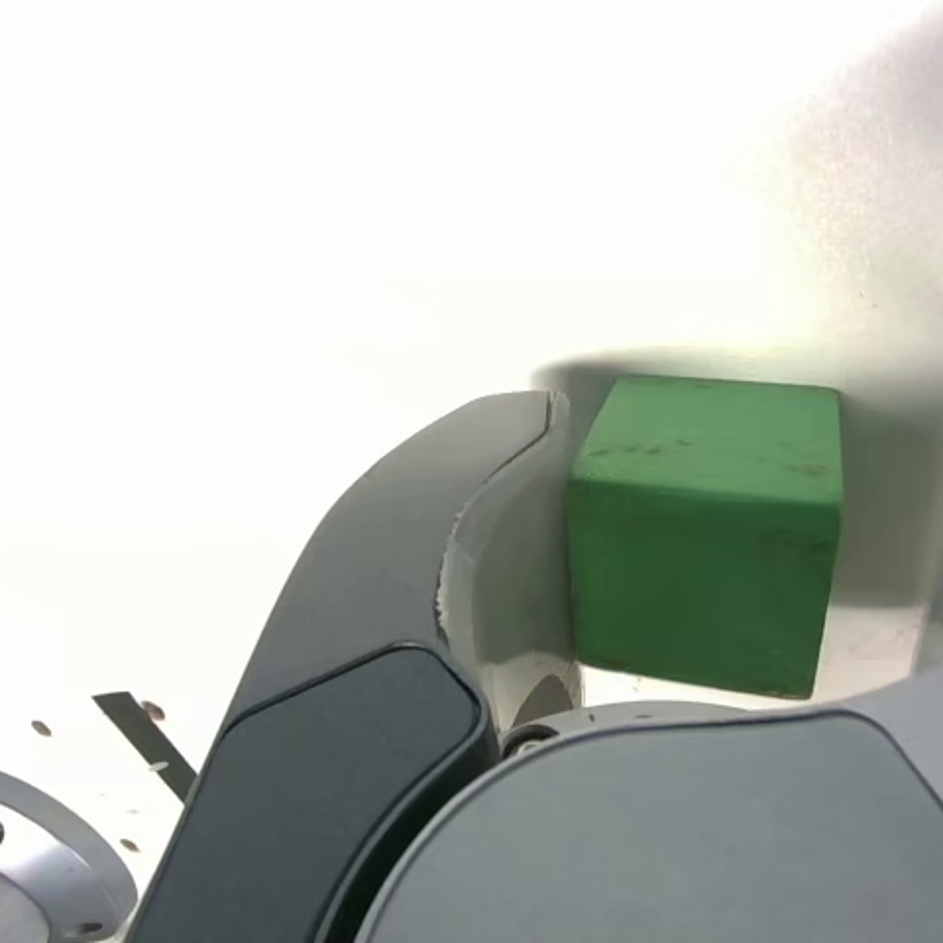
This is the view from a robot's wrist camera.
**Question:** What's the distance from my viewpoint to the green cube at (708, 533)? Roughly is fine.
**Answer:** Measured from the camera, the green cube at (708, 533) is 11 cm away.

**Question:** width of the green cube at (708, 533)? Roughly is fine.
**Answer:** The width of the green cube at (708, 533) is 4 cm.

